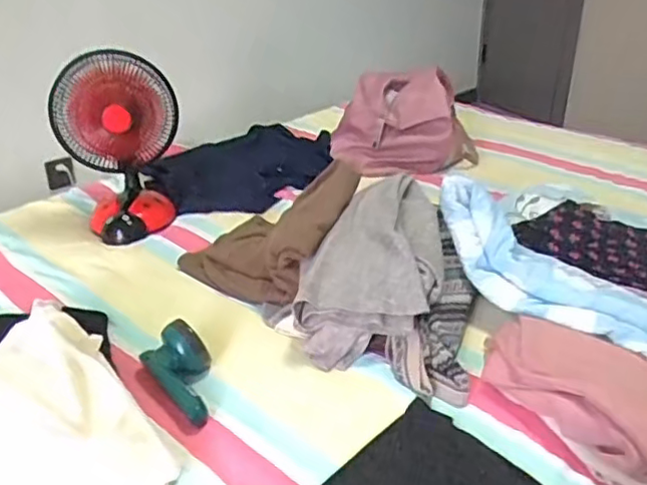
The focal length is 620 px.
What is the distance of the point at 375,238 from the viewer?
88.5 centimetres

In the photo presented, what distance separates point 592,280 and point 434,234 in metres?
0.224

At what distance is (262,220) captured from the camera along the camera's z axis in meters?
1.174

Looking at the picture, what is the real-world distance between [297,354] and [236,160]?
0.661 m

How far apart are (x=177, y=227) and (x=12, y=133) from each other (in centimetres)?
100.2

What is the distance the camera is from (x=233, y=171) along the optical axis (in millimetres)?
1353

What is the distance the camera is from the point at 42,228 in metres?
1.151

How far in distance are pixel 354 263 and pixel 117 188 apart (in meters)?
0.659

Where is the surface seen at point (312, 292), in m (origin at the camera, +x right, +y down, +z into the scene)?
(-0.015, 0.066, 0.828)

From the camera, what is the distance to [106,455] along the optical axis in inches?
25.00

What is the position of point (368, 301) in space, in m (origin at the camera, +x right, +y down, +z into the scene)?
(0.059, 0.077, 0.815)

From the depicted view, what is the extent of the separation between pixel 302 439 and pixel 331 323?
0.153 metres

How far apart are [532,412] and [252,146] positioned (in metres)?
0.927

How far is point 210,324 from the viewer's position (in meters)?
0.882

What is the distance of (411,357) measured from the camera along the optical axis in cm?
81.5

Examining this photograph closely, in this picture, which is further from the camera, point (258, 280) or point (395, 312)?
point (258, 280)

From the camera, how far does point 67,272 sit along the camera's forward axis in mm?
1019

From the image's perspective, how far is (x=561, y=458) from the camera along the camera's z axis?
0.703 m

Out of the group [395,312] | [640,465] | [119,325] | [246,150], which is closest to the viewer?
[640,465]

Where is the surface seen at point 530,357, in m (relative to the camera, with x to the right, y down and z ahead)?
(0.250, 0.139, 0.752)

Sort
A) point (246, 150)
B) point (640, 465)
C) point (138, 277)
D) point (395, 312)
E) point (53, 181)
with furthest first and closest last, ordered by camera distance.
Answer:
point (53, 181) > point (246, 150) > point (138, 277) > point (395, 312) > point (640, 465)

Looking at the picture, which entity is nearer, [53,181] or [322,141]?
[322,141]
